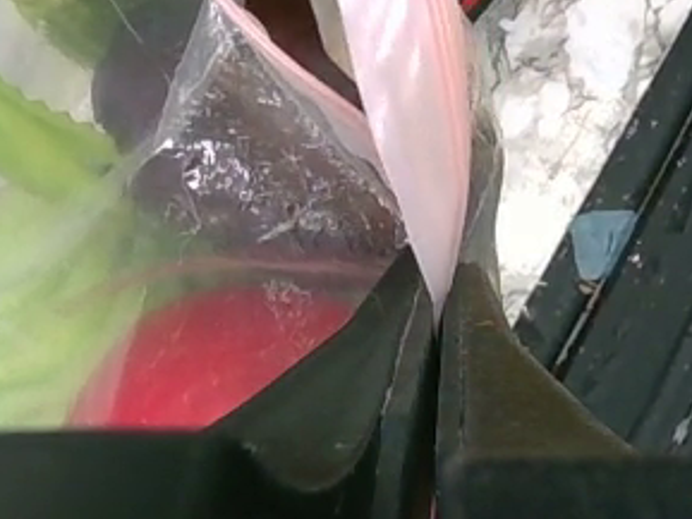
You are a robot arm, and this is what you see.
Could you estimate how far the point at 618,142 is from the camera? 42.3 cm or so.
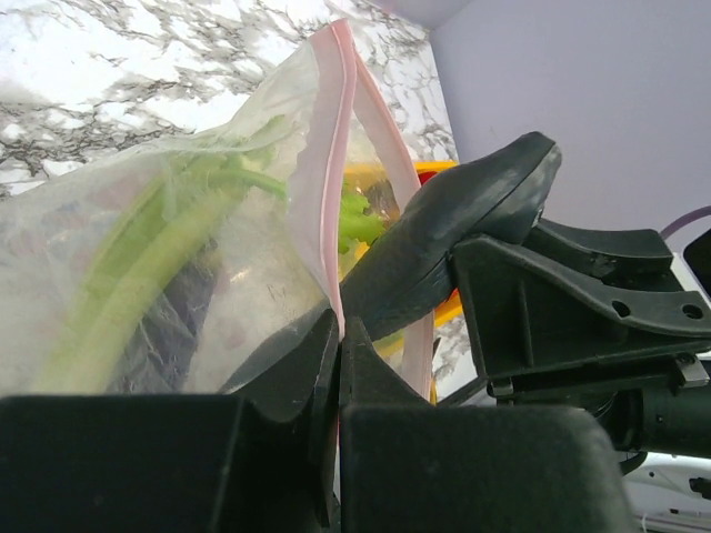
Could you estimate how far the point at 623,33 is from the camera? 71.9 cm or so.
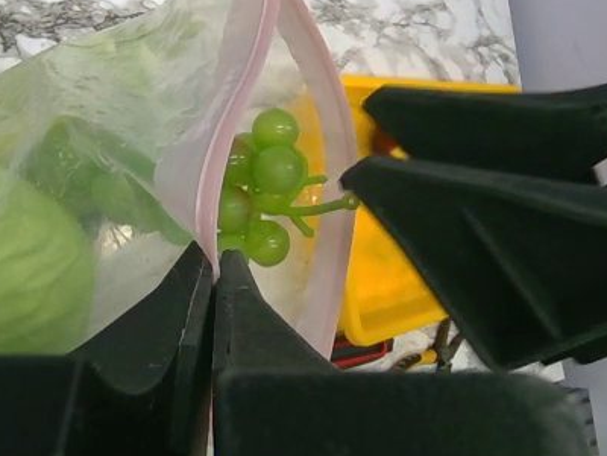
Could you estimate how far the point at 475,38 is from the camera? 84.5 cm or so.
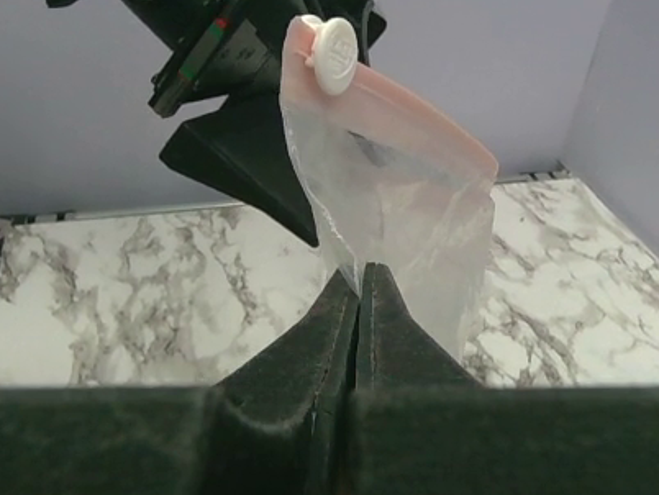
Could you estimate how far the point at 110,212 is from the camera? 76.8 cm or so.
